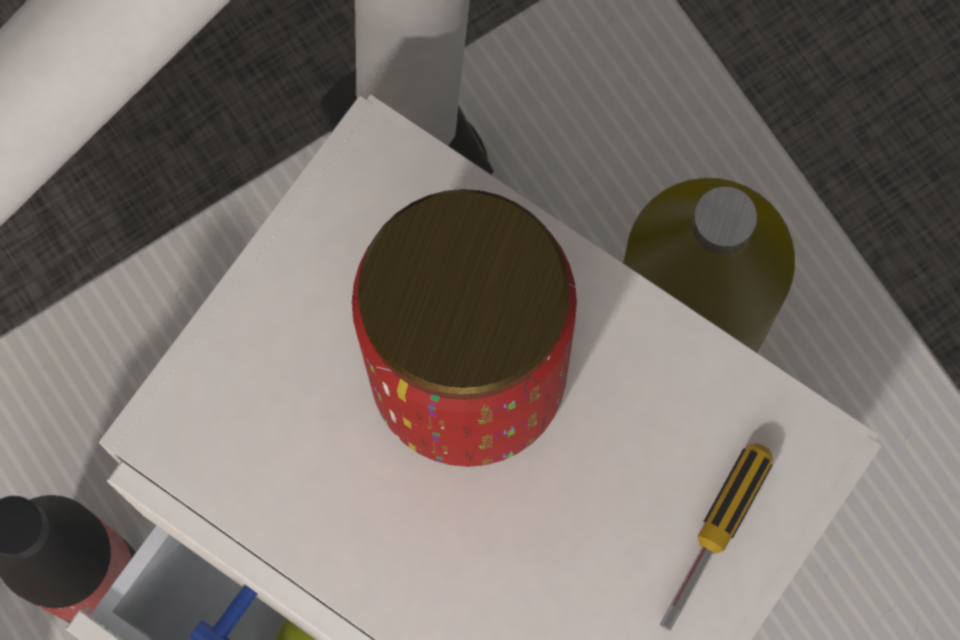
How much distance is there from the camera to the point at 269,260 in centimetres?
101.1

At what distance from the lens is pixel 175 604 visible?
120.8 cm

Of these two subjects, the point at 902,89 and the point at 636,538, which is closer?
the point at 636,538

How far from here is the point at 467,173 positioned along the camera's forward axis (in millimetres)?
1020

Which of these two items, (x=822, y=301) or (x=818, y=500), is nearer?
(x=818, y=500)

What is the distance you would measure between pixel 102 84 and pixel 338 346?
0.573ft

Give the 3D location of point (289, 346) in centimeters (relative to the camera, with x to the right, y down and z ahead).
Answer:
(-8.7, 1.2, 100.2)

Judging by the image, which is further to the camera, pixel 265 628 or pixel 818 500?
pixel 265 628

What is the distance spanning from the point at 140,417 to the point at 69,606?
26.5cm

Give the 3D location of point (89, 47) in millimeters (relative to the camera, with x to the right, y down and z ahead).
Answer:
(-157, -110, 886)

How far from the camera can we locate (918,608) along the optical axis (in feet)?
4.370

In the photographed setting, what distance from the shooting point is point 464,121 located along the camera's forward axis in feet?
4.224

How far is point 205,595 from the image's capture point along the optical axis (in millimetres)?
1209

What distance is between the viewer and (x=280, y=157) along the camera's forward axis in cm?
208.3

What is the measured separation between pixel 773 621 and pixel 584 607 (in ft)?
1.264

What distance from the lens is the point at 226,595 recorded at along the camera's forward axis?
1.209 metres

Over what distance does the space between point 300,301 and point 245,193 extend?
40.2cm
